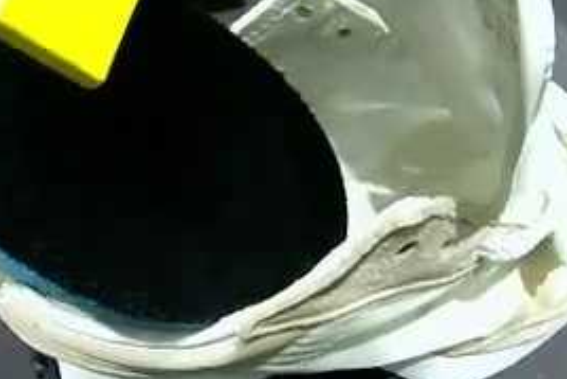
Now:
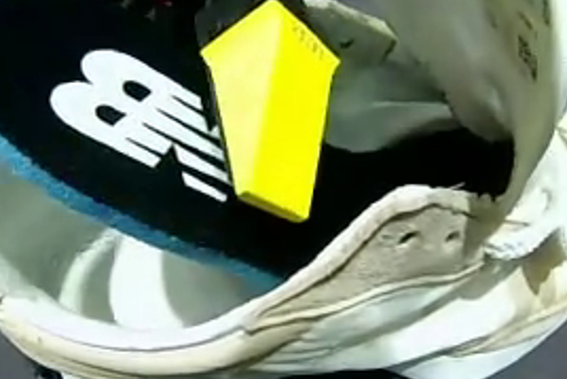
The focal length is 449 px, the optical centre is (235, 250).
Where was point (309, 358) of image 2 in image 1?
[306, 359]
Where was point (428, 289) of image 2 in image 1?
[423, 291]
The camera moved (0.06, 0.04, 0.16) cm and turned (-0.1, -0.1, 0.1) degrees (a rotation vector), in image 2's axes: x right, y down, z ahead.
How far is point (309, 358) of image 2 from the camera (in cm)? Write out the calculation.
In image 1: (306, 359)
Lens distortion: small
Without the rotation = (306, 359) rotated by (0.1, 0.1, -0.1) degrees = (307, 358)
Shift in x = 307 - 309 = -2 px, too small to triangulate
Depth by eye: about 11.1 cm
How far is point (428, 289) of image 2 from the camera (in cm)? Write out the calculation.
In image 1: (423, 291)
Lens distortion: too large to triangulate
Depth by eye: about 10.2 cm
